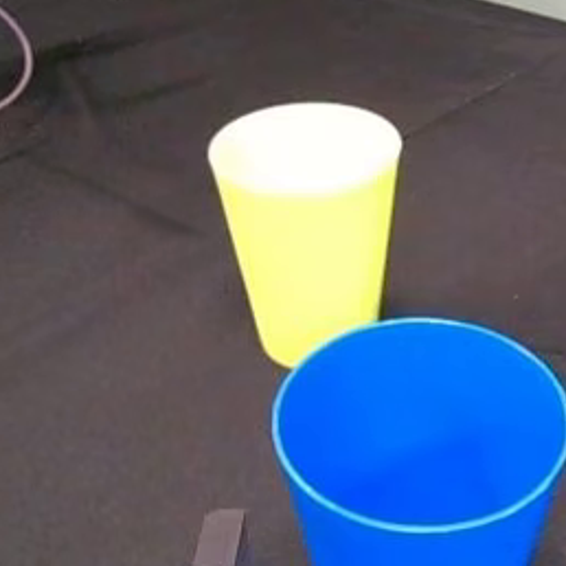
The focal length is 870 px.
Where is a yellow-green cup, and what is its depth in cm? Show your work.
Pixel: (303, 170)
Opposite edges: (236, 249), (392, 204)
Size in pixels = √((392 - 236)² + (249 - 204)²) = 162 px
Real size ≈ 5.5 cm
Distance = focal length · real size / size in pixels = 870 · 5.5 / 162 = 29.5 cm
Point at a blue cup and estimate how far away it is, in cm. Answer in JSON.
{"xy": [420, 431], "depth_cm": 22.6}
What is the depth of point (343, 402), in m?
0.213
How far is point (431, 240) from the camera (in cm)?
38.7
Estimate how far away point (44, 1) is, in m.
0.671
